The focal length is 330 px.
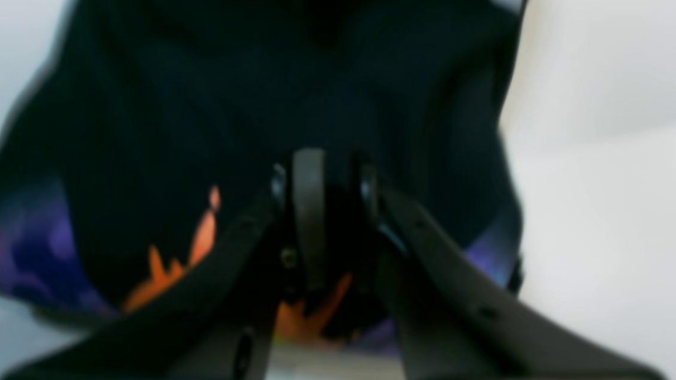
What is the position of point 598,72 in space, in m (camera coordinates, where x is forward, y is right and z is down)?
(0.193, 0.152, -0.068)

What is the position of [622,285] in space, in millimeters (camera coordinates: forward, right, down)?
(175, 153, 52)

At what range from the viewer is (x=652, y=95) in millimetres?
189

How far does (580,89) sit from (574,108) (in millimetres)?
13

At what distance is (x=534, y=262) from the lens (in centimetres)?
18.0

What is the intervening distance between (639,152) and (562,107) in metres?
0.05

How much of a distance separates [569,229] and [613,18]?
0.13 meters

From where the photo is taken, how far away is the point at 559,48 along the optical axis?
0.20 metres

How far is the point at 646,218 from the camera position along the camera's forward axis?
7.08 inches

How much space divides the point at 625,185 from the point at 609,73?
66 millimetres

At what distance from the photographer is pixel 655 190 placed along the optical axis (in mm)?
182

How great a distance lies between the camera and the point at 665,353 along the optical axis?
16.9 centimetres

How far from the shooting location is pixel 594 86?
192 mm

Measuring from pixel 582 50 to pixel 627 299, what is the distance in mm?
143

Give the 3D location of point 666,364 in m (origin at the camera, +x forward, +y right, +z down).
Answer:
(0.168, 0.173, 0.092)

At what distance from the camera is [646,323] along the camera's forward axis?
171mm

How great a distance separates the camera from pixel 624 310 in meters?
0.17

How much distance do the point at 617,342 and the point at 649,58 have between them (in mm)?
163
